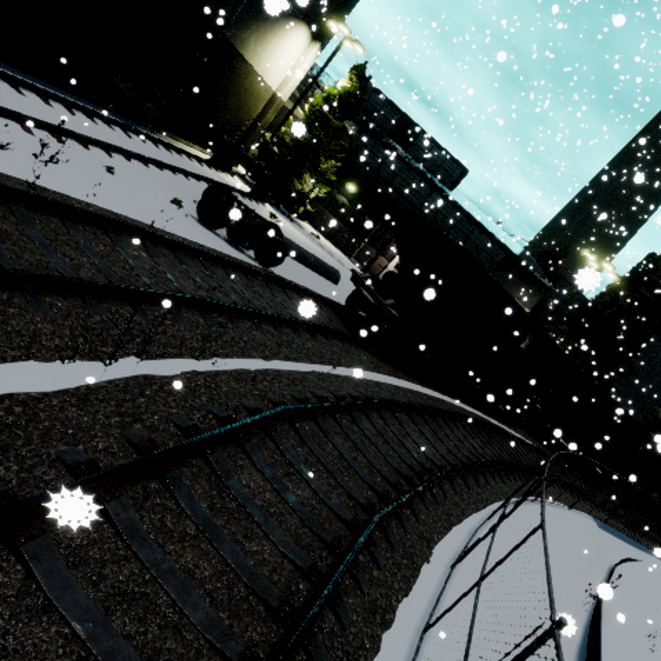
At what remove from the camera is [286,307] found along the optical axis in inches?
469

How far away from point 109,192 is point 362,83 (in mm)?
20020

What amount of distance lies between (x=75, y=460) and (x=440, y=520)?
249 inches

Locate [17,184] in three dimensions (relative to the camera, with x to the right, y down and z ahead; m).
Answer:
(-5.03, -2.38, 7.71)

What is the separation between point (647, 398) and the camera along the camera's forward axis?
3665 cm

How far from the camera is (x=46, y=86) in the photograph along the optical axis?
13.9 m

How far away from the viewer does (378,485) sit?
7.31 metres

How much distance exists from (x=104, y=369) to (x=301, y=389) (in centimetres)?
369

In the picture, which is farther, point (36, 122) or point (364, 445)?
point (36, 122)

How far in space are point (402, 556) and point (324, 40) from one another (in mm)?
28305

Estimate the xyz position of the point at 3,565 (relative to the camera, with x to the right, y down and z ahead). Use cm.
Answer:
(-215, 156, 320)

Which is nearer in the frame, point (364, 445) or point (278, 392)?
point (278, 392)

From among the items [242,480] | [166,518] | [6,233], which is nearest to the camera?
[166,518]

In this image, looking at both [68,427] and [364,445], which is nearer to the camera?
[68,427]

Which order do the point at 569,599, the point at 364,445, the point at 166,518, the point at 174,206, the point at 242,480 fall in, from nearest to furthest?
the point at 166,518, the point at 242,480, the point at 364,445, the point at 569,599, the point at 174,206

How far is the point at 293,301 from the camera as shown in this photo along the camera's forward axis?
41.9ft

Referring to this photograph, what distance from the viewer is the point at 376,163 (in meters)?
29.9

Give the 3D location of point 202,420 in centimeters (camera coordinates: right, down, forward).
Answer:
(-158, 113, 578)

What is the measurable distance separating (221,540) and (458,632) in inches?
147

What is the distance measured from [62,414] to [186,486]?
1.37 meters

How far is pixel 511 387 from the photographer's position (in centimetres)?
1929

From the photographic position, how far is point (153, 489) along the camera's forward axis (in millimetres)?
4476

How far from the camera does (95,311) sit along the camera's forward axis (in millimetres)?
6164
